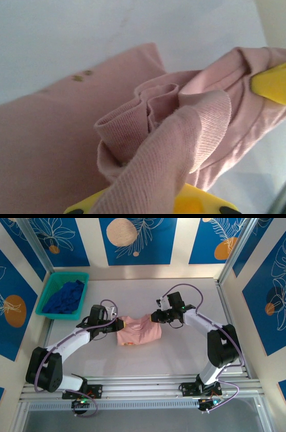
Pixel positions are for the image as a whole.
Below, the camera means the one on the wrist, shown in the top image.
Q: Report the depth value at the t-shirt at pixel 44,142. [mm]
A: It's roughly 180 mm from the lens.
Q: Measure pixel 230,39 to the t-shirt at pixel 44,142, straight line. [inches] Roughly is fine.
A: Just about 17 in.
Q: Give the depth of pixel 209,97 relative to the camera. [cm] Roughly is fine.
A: Approximately 11 cm.
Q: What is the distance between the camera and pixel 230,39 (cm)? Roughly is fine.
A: Around 44 cm.
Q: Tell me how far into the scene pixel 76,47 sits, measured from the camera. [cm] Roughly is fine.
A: That's 22 cm.
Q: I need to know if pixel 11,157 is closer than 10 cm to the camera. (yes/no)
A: no
